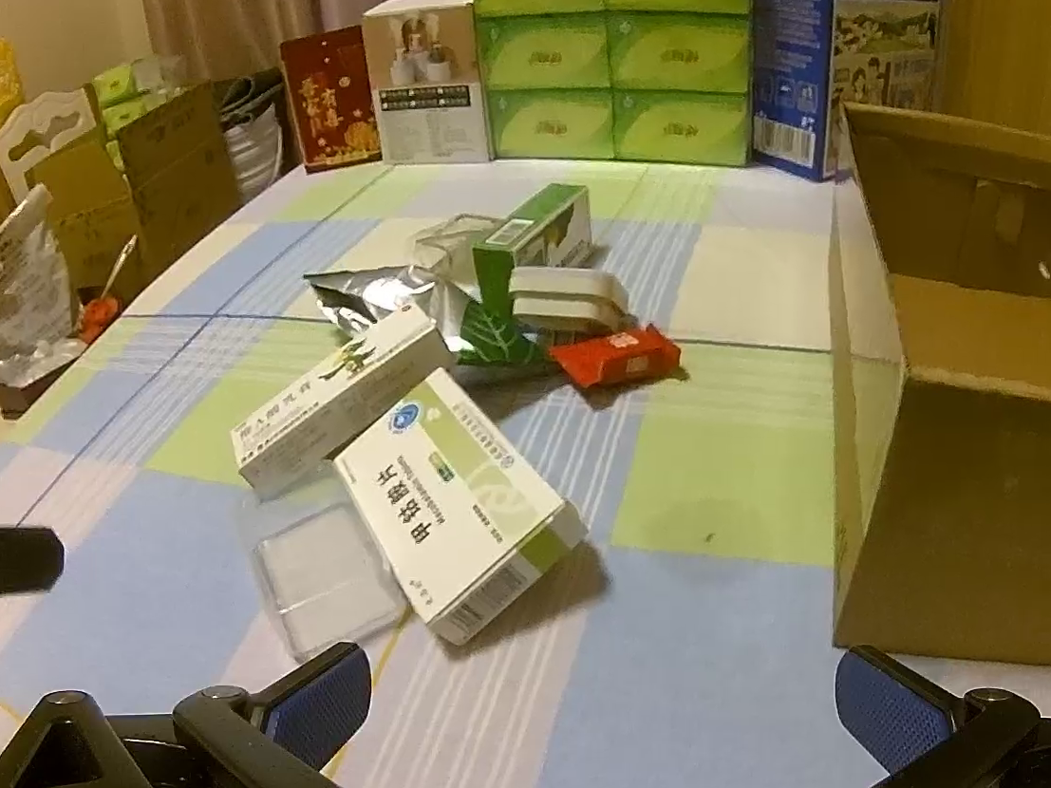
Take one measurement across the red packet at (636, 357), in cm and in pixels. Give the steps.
Real size ≈ 6.6 cm
Opposite edges: (563, 373), (679, 348)
Apparent size = sqrt((679 - 563)^2 + (373 - 348)^2) = 119 px
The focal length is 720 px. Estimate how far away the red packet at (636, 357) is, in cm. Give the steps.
Depth = focal length * real size / apparent size = 720 * 6.6 / 119 = 39.9 cm
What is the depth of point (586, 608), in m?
0.288
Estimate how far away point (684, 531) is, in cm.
31.5
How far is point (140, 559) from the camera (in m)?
0.315
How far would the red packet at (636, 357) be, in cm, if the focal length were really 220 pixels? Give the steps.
Depth = focal length * real size / apparent size = 220 * 6.6 / 119 = 12.2 cm
